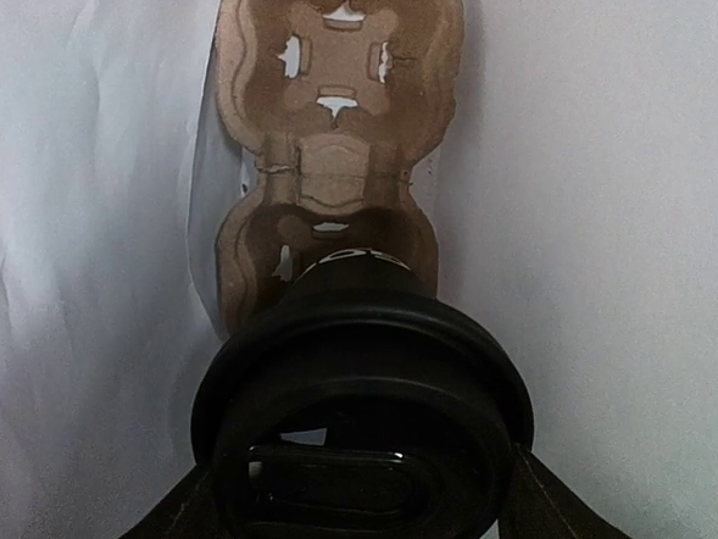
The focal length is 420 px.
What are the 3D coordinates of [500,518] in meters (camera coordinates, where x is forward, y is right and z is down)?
(0.091, 0.037, 0.065)

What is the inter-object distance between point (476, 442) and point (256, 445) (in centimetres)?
4.5

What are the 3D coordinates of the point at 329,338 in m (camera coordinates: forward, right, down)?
(0.086, -0.006, 0.014)

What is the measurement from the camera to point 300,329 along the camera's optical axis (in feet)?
0.284

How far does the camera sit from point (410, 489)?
8.3 centimetres

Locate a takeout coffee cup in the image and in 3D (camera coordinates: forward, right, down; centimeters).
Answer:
[362,387], at (7.4, 0.1, 2.1)

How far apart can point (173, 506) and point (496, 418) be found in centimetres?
6.8

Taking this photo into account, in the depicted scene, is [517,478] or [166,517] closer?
[166,517]

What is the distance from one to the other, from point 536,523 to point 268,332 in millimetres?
72

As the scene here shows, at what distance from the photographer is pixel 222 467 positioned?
0.255ft

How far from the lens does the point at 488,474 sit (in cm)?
8.1

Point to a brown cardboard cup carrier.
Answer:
[337, 106]

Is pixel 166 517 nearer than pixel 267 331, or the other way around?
pixel 166 517

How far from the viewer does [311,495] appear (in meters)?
0.084

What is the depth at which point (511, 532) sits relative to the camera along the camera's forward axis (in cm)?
8.5

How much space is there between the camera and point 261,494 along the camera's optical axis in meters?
0.083

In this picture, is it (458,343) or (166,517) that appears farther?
(458,343)

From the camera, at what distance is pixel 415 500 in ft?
0.275

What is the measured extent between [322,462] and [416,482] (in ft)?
0.070
